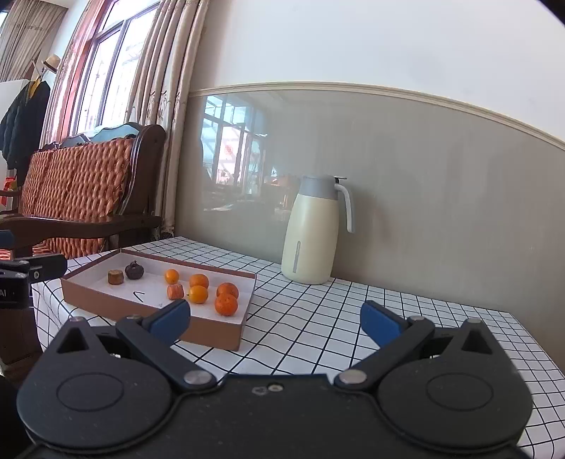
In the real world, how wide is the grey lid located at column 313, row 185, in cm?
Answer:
5.5 cm
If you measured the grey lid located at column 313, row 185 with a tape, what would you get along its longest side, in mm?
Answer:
88 mm
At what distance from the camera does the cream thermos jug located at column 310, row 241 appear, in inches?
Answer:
25.1 in
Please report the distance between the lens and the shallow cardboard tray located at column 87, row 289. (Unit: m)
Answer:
0.341 m
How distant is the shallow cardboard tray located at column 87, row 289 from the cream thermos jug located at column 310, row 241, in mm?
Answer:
495 mm
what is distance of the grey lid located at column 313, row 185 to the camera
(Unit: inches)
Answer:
24.7 in
